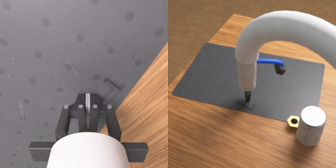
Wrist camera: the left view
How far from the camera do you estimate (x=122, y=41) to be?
0.426ft

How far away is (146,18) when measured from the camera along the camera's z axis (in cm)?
11.9

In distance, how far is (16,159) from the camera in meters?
0.25

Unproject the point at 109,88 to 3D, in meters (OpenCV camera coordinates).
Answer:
(0.031, 0.005, 0.160)

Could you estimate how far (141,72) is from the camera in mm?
149

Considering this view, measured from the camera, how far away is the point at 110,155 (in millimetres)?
72

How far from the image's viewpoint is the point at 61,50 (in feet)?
0.44

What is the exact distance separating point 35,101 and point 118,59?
0.383 feet

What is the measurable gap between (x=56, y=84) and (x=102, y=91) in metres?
0.06

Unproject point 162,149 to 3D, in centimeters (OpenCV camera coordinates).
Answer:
(14.4, 12.0, 23.7)

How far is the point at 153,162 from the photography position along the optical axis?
0.858 ft

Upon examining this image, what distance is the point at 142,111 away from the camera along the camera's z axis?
0.19 m

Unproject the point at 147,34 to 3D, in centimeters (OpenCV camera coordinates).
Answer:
(6.2, -4.9, 12.6)

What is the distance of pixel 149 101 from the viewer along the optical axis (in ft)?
0.58
